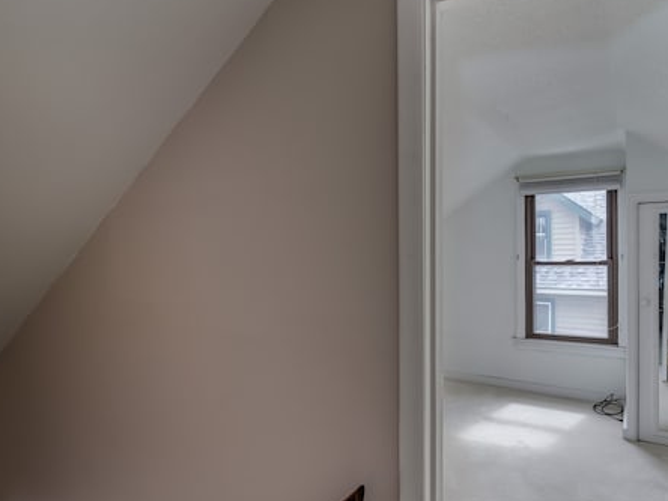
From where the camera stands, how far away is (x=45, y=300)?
2.39 meters

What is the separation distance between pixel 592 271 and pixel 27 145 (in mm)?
4682

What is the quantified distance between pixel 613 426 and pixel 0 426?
427cm

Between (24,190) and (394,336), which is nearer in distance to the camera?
(394,336)

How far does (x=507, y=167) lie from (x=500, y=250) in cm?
88

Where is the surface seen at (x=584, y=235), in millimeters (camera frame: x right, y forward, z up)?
(2481, 4720, 149)

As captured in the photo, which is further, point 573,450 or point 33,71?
point 573,450

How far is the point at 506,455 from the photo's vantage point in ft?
11.5

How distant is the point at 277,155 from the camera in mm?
1495

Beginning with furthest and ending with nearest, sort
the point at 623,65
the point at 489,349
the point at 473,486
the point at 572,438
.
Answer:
the point at 489,349, the point at 572,438, the point at 473,486, the point at 623,65

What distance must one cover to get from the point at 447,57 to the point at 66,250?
2.04m

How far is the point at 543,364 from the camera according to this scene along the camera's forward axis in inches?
193

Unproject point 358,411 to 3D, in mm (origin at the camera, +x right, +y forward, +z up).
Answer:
(69, 1310, -429)

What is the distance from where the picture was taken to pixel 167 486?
1.86 metres

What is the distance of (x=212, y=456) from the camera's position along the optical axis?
5.54ft

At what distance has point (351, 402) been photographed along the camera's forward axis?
1.33m

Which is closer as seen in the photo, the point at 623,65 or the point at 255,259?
the point at 255,259

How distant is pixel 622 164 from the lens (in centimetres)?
433

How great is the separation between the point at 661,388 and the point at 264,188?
3653mm

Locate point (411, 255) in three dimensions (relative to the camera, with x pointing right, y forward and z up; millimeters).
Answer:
(193, 1204, -11)

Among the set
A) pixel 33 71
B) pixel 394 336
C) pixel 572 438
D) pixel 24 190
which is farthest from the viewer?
pixel 572 438

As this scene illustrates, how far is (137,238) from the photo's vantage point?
1.96m

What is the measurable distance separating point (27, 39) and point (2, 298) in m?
1.37
